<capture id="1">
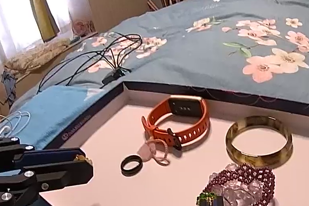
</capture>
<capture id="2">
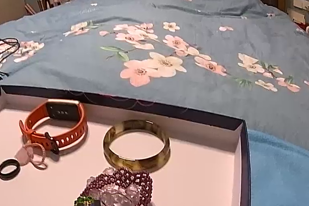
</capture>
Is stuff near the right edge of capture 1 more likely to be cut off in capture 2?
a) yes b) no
b
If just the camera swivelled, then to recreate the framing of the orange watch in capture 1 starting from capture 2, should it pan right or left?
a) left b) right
a
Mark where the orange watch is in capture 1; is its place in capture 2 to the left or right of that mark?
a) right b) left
b
